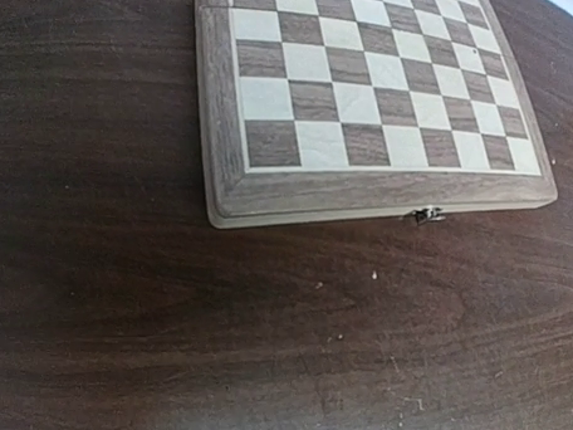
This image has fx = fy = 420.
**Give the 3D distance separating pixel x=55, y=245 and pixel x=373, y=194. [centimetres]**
Straight line: 19 centimeters.

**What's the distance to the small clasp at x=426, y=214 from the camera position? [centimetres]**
Its depth is about 28 centimeters.

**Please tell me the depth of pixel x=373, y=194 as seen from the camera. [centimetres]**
Approximately 25 centimeters.

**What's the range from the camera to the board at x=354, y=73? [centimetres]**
28 centimeters, roughly.

